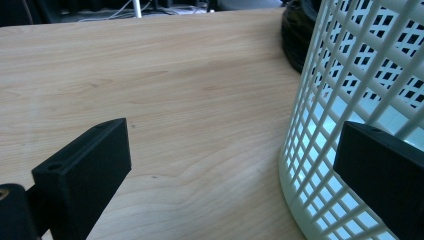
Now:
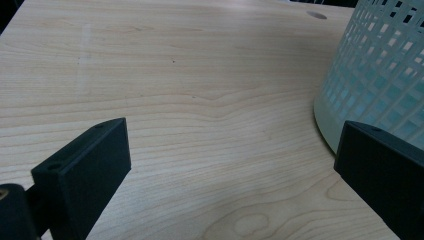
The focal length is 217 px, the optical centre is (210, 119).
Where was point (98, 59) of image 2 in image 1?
[46, 141]
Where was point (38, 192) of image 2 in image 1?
on the gripper
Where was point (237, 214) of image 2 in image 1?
out of view
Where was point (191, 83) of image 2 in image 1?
[152, 155]
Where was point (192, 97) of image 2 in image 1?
[152, 177]
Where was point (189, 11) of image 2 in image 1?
[153, 46]
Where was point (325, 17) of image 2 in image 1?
hidden
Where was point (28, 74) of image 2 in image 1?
out of view
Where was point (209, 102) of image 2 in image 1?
[172, 181]
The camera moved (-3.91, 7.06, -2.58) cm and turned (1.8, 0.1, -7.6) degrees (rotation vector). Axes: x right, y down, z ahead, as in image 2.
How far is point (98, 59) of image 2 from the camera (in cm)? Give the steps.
Same point in image 1: (46, 141)
Lens distortion: small
With the camera's turn undone = (46, 141) rotated by (-1.8, -0.1, 7.6) degrees = (43, 126)
Parallax in y = 126 - 59 = 67 px
Pixels from centre = 126 - 119 = 7 px
Depth = (focal length · move down - pixels from centre · move ahead) / parallax = (217 · 7.06 - 7 · (-2.58)) / 67 = (1532.02 - (-18.06)) / 67 = 1550.08 / 67 = 23.1 cm
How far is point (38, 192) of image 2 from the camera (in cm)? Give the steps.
Same point in image 1: it moves with the camera, so can't triangulate
Depth ≈ 5.6 cm
